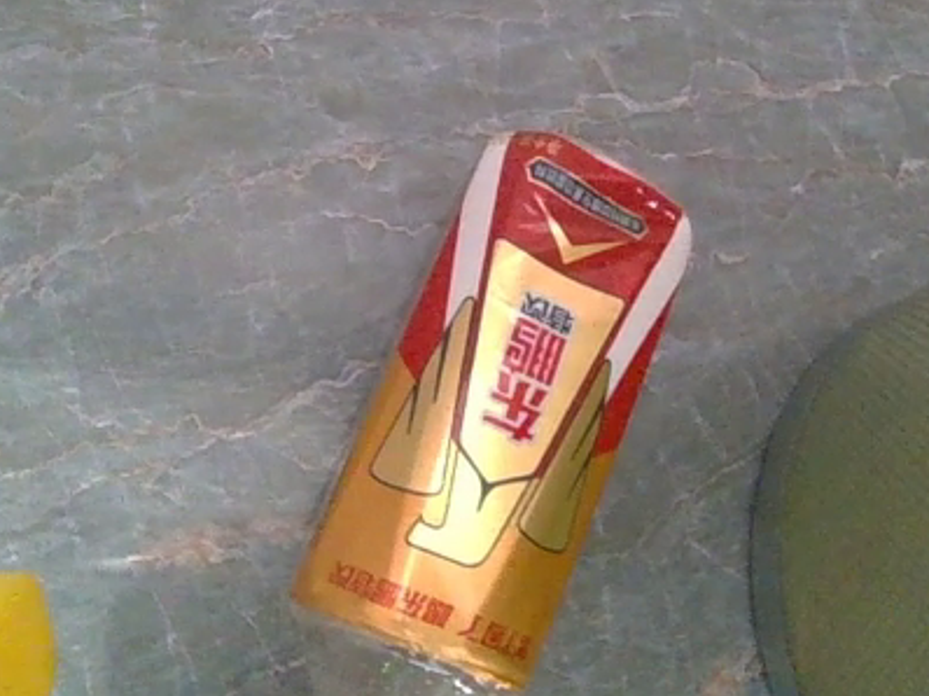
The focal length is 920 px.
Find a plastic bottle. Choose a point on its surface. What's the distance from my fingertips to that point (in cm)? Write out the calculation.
Where the fingertips would meet: at (497, 594), depth ≈ 9.4 cm
Plastic bottle: at (437, 566), depth ≈ 21.0 cm
Forward = object depth - fingertip depth = 21.0 - 9.4 = 11.6 cm
Right of the fingertips ≈ -1.2 cm
Down from the fingertips ≈ 3.7 cm
Straight-line distance = √(forward² + right² + down²) = √(11.6² + (-1.2)² + 3.7²) = 12.2 cm
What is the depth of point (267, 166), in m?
0.30
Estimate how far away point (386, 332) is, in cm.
29.0
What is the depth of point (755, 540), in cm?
29.5
